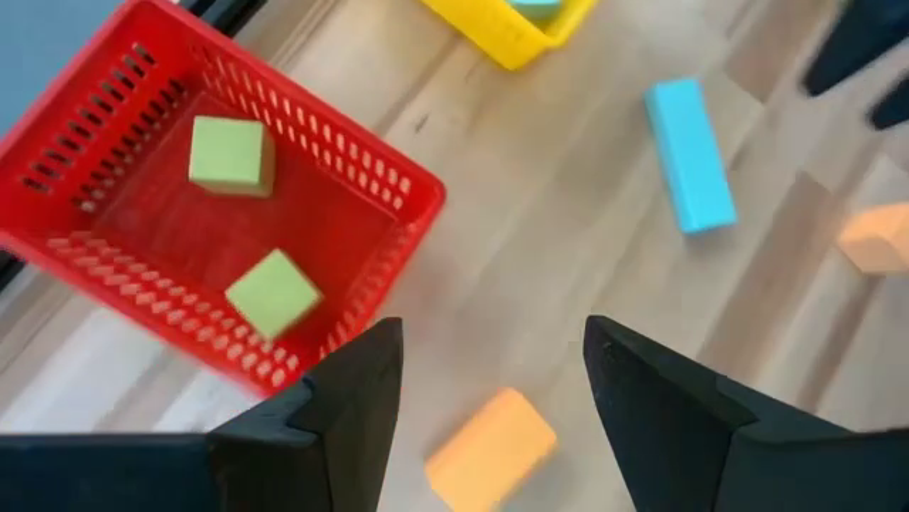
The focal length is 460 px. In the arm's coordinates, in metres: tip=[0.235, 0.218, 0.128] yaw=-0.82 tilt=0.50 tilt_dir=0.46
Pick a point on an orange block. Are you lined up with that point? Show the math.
Orange block: at (503, 443)
Spot straight below the gripper: (437, 329)
Error right in the image ~ 0.030 m
Error up in the image ~ -0.054 m
Image right, in the arm's axes = (cos(yaw), sin(yaw)) = (cos(-0.82), sin(-0.82)) = (0.682, -0.731)
Image up, in the arm's axes = (-sin(yaw), cos(yaw)) = (0.731, 0.682)
Move = error right * image right + error up * image up = 0.030 * (0.682, -0.731) + (-0.054) * (0.731, 0.682) = (-0.019, -0.059) m
Goal = tip + move = (0.235, 0.218) + (-0.019, -0.059) = (0.216, 0.159) m
Distance to move = sqrt((-0.019)**2 + (-0.059)**2) = 0.062 m
Lined up (within 0.02 m)? 0.062 >= 0.02, so no
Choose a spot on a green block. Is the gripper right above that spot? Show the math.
Green block: at (273, 293)
Spot straight below the gripper: (437, 329)
Error right in the image ~ -0.077 m
Error up in the image ~ 0.017 m
Image right, in the arm's axes = (cos(yaw), sin(yaw)) = (cos(-0.82), sin(-0.82)) = (0.682, -0.731)
Image up, in the arm's axes = (-sin(yaw), cos(yaw)) = (0.731, 0.682)
Move = error right * image right + error up * image up = -0.077 * (0.682, -0.731) + 0.017 * (0.731, 0.682) = (-0.040, 0.068) m
Goal = tip + move = (0.235, 0.218) + (-0.040, 0.068) = (0.195, 0.286) m
Distance to move = sqrt((-0.040)**2 + 0.068**2) = 0.079 m
Lined up (within 0.02 m)? 0.079 >= 0.02, so no
